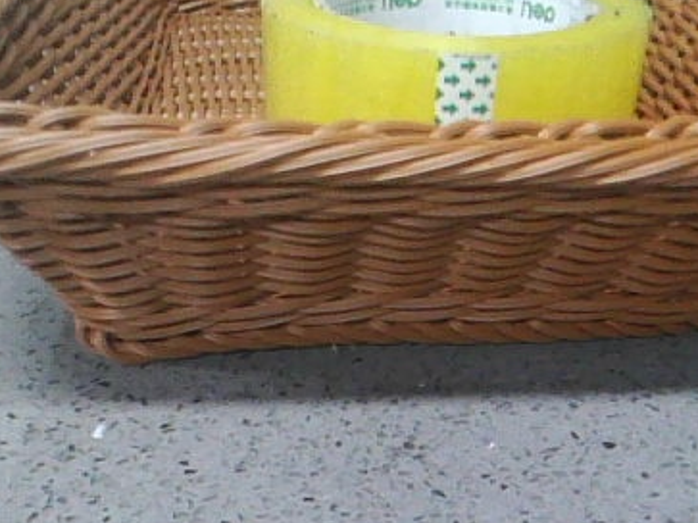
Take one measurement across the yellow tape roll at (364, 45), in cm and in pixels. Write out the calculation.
Real span ≈ 10.3 cm
Edges: (264, 46), (645, 46)
Span in pixels = 645 − 264 = 381 px
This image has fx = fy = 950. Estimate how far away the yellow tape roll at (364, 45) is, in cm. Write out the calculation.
Depth = focal length × real span / span in pixels = 950 × 10.3 / 381 = 25.7 cm
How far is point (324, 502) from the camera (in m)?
0.197
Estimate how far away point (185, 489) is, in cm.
19.9
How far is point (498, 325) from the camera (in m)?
0.235
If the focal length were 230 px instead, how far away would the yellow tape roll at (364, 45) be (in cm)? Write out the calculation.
Depth = focal length × real span / span in pixels = 230 × 10.3 / 381 = 6.2 cm
